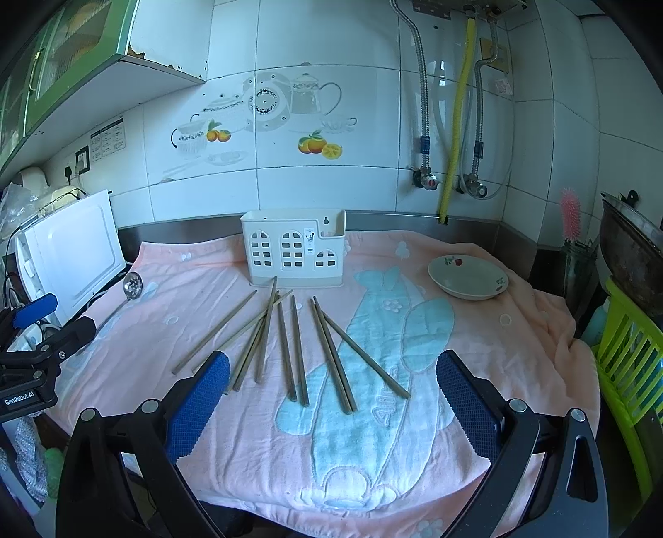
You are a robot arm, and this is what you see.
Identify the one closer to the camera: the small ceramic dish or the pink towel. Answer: The pink towel, by the look of it.
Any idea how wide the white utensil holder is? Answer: I'd estimate 18.9 centimeters.
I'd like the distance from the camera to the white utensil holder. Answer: Somewhere near 46.1 centimeters.
